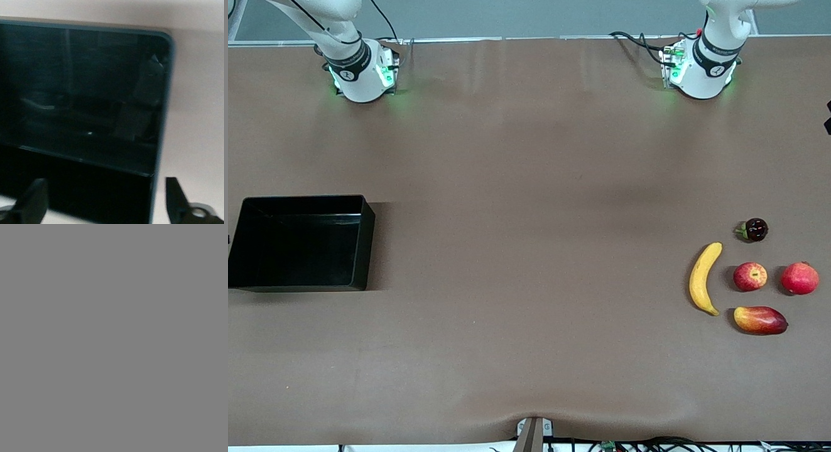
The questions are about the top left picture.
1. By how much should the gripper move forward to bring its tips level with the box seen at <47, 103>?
Around 21.4 cm to go.
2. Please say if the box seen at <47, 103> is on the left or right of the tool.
I'd say left.
